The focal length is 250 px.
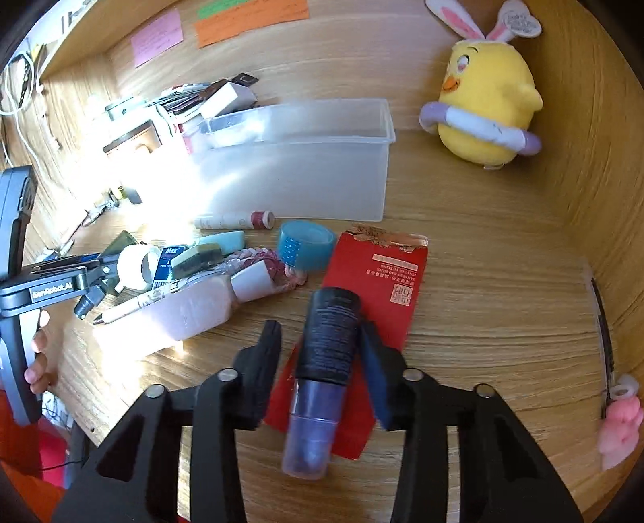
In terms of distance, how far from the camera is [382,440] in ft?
0.312

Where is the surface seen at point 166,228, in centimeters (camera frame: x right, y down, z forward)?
(-17.2, -4.4, 24.5)

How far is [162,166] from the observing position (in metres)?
0.186

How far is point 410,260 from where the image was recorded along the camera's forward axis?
136mm

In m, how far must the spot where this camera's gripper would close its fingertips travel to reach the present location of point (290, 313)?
0.030

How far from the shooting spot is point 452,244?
17.2 cm

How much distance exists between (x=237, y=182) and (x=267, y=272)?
97mm

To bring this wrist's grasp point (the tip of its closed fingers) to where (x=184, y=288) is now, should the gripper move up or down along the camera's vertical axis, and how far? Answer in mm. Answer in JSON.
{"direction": "up", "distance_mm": 22}

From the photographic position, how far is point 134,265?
0.157 meters

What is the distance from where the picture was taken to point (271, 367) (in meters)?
0.086

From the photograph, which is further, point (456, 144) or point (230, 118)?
point (230, 118)

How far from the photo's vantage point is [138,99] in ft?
1.174

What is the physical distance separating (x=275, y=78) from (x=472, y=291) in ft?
1.387

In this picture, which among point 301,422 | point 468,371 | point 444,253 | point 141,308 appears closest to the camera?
point 301,422

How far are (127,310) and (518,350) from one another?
26.0cm

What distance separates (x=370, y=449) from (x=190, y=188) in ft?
0.802

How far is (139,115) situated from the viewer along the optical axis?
264 mm

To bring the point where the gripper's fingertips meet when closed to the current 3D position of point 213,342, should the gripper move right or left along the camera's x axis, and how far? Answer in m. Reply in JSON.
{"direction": "left", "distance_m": 0.067}

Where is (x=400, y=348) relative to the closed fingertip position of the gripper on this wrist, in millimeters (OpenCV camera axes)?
(40, 4, -14)

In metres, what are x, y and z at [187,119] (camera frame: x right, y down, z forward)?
(-0.209, -0.238, 0.311)

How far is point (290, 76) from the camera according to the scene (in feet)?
1.060

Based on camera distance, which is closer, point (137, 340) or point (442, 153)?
point (137, 340)

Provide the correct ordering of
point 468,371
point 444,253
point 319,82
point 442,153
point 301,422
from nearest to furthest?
1. point 301,422
2. point 468,371
3. point 444,253
4. point 442,153
5. point 319,82

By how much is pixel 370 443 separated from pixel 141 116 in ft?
1.563

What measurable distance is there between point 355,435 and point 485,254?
15.7cm

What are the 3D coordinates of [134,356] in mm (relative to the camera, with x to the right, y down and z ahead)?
(-127, 62, 130)

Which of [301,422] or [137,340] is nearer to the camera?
[301,422]
